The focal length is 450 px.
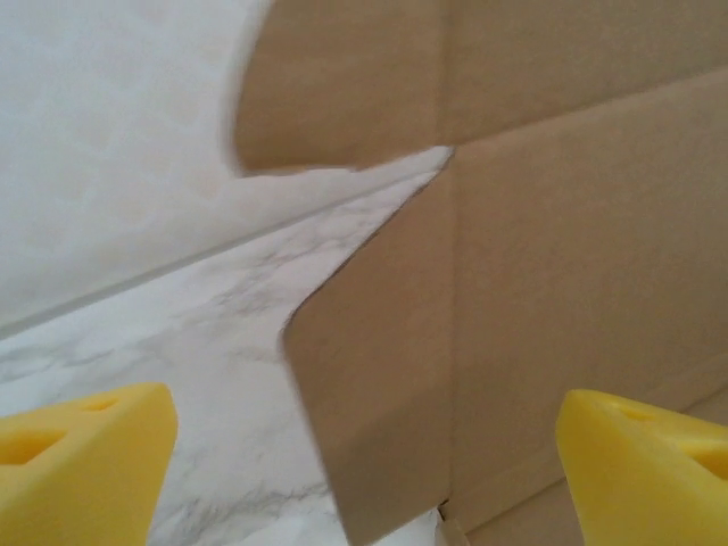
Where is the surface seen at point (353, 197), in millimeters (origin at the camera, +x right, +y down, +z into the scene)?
(-10, -76, 457)

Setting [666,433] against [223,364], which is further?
[223,364]

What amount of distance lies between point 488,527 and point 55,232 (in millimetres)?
363

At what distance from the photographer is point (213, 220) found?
41.1 centimetres

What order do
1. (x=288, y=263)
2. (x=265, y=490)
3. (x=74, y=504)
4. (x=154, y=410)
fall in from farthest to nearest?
(x=288, y=263) > (x=265, y=490) > (x=154, y=410) > (x=74, y=504)

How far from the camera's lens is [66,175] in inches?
12.72

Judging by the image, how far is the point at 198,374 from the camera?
30.3cm

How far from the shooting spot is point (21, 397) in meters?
0.295

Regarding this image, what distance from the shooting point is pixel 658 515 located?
64 millimetres

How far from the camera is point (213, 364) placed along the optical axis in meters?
0.308

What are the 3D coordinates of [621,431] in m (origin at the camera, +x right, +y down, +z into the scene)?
(0.043, 0.027, 0.073)

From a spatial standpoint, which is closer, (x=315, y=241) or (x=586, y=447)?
(x=586, y=447)

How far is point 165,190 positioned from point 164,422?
0.320 metres

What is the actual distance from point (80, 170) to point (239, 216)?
135 millimetres

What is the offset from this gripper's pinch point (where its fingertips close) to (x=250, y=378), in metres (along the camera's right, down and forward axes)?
(-0.076, 0.042, 0.203)

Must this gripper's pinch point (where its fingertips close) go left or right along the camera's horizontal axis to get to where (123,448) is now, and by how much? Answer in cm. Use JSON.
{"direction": "left", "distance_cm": 4.3}

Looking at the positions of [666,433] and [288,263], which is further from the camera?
[288,263]

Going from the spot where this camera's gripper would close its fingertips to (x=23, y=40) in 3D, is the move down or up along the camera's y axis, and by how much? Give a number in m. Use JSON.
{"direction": "up", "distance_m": 0.169}

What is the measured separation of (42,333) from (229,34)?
26.5 cm

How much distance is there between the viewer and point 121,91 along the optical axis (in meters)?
0.310

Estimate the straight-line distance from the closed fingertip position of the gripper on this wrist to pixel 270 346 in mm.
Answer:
233

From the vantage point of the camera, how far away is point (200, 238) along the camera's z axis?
0.410 metres

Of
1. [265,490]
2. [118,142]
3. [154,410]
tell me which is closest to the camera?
[154,410]

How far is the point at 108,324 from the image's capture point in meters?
0.340

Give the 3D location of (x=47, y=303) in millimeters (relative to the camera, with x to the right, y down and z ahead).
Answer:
(-260, 26, 364)

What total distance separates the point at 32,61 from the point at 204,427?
251 millimetres
